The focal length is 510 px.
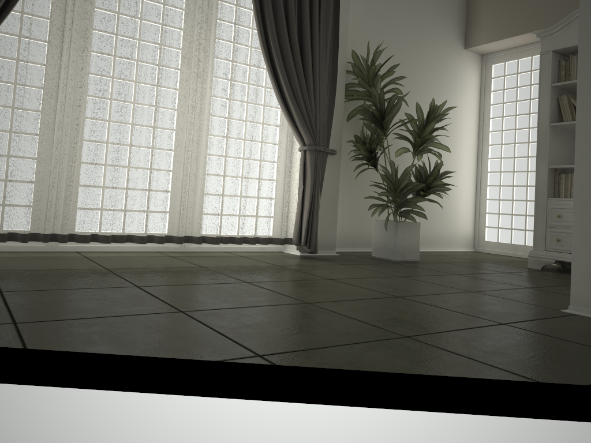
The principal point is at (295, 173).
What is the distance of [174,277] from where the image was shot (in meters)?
2.85

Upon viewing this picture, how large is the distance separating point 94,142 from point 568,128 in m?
4.12

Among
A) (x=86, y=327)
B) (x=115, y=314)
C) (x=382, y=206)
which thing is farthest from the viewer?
(x=382, y=206)

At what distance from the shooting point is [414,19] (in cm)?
585

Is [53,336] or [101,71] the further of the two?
[101,71]

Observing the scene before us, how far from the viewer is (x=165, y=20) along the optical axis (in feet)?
12.5

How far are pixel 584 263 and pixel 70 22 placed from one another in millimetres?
3421

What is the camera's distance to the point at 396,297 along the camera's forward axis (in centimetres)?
267

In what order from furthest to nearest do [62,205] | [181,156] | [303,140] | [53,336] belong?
[303,140]
[181,156]
[62,205]
[53,336]

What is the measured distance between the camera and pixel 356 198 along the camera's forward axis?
210 inches

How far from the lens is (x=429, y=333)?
1.93m

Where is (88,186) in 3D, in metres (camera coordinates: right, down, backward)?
(-1.41, 0.09, -3.47)

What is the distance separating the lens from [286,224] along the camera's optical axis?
4461 mm

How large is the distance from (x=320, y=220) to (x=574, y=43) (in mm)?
2769

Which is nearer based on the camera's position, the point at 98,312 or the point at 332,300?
the point at 98,312

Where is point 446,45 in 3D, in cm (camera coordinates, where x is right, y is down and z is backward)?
(182, -155, -615)

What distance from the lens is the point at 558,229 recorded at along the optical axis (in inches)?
178

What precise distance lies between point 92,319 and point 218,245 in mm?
2588

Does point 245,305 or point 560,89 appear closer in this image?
point 245,305

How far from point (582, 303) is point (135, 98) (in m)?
3.07

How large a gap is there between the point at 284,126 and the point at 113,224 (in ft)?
5.42

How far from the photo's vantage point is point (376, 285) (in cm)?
305

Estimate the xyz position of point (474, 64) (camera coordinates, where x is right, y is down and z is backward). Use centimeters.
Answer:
(227, -138, -645)
